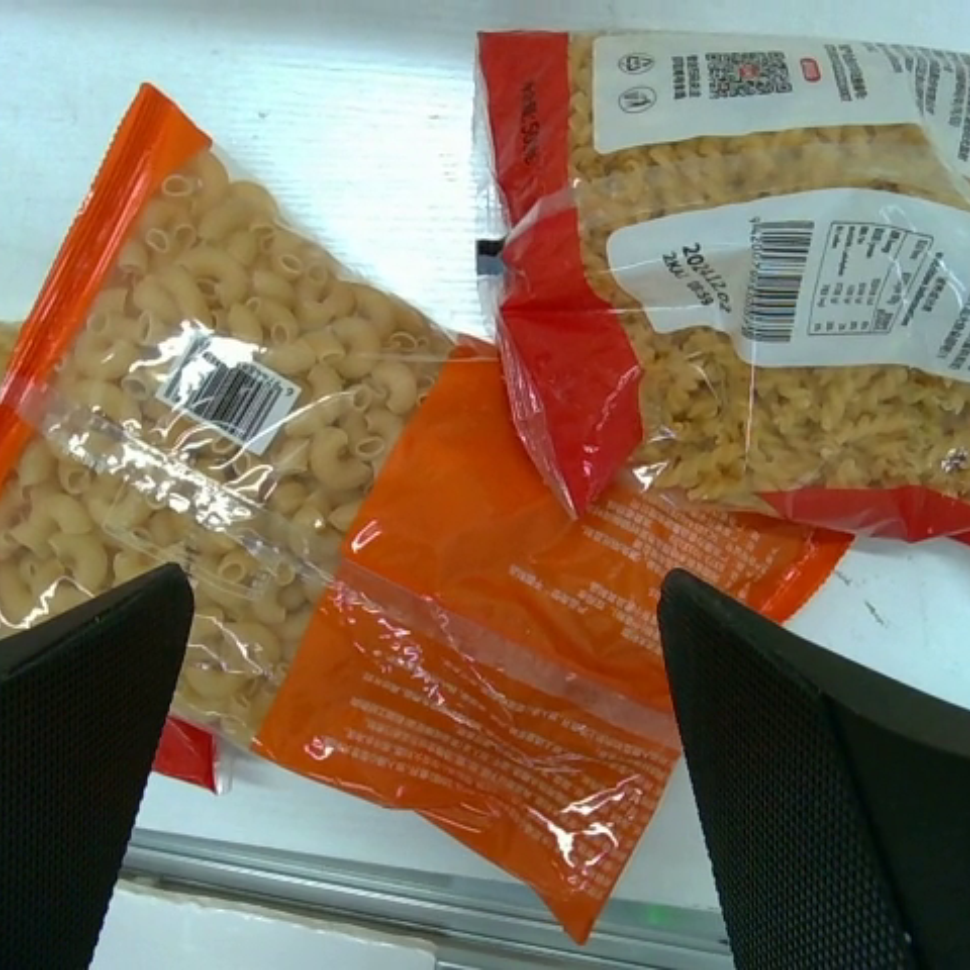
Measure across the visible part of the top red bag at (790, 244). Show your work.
Actual span ≈ 14.1 cm
Edge pixels: (790, 39), (790, 516)
Span in the image = 516 - 39 = 477 px
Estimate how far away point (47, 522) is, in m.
0.245
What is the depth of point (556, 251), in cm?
23.4
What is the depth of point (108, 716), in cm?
11.5
